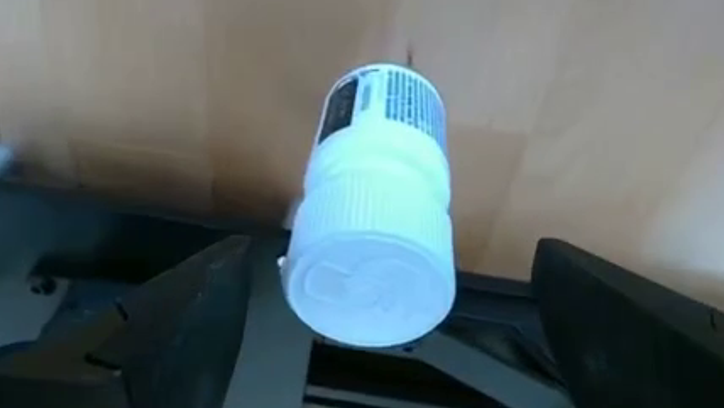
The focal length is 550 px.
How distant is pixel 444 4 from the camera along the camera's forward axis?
138mm

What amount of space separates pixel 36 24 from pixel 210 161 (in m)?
0.067

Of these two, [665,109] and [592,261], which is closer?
[592,261]

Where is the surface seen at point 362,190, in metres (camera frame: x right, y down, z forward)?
(0.000, -0.003, 0.097)

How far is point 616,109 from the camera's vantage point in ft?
0.504

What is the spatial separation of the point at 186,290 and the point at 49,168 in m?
0.152

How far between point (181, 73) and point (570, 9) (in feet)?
0.362

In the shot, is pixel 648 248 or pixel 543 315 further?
pixel 648 248

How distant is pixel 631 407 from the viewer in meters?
0.079

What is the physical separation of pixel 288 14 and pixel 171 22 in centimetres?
3.4

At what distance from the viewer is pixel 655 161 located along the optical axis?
0.165 meters

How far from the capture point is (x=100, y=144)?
0.612 feet

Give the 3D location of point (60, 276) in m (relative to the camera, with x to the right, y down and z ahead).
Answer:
(-0.086, 0.021, 0.153)

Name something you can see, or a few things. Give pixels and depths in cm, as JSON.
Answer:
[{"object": "black frame rail", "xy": [51, 229], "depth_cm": 14.4}, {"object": "white medicine bottle", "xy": [374, 207], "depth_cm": 9.4}]

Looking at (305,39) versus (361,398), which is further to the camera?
(361,398)

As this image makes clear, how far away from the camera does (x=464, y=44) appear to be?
0.145 metres

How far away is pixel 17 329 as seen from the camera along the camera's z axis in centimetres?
16.4

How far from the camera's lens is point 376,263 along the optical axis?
0.306ft
